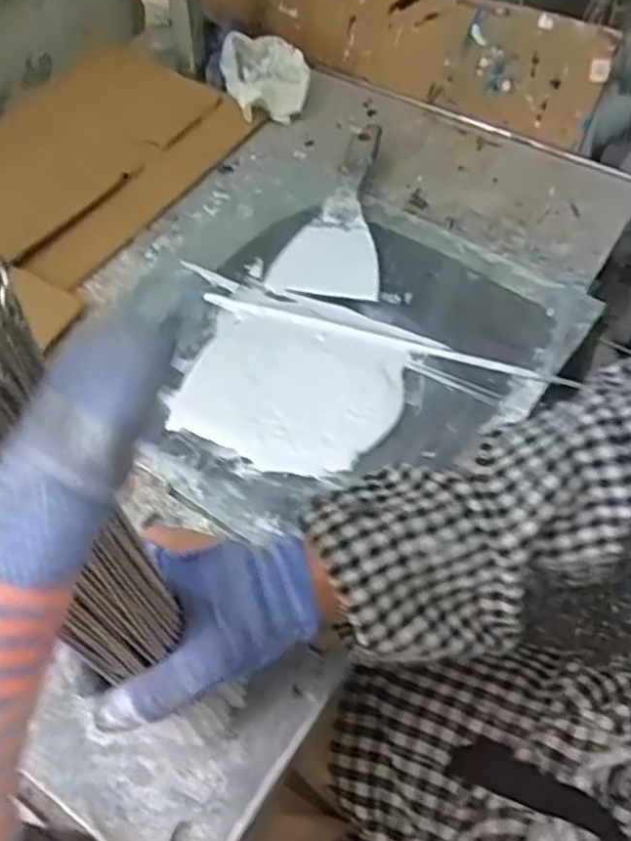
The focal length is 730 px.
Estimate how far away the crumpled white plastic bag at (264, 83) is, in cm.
77.2
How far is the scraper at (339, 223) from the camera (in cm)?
67.8
